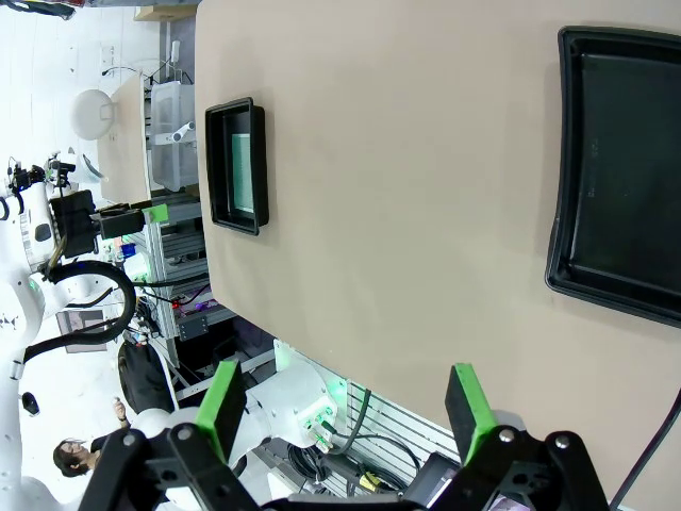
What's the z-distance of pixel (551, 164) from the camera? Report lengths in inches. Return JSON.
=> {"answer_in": 10.0}
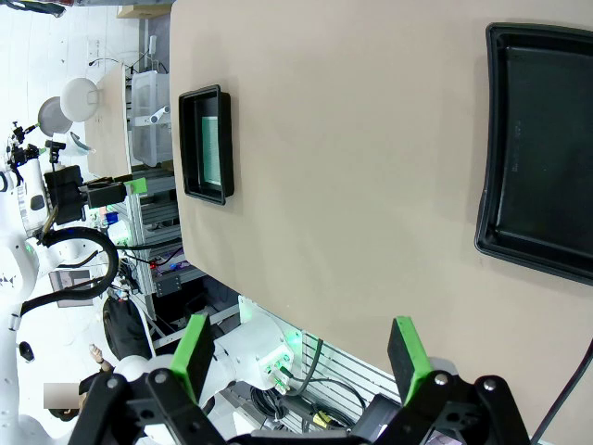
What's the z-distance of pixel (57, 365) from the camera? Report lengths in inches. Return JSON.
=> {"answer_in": 89.4}
